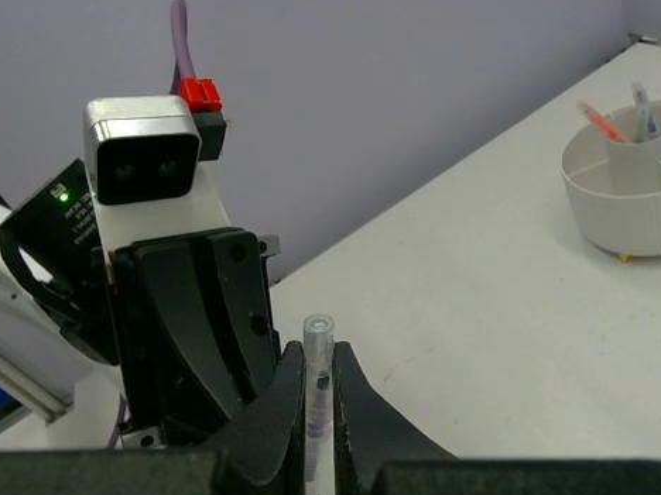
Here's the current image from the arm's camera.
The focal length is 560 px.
The point at (281, 308) sits 74.9 cm from the camera.
The depth at the point at (421, 384) is 55.2 cm.
The vector from the point at (324, 179) to the point at (281, 308) has a length of 19.6 cm.
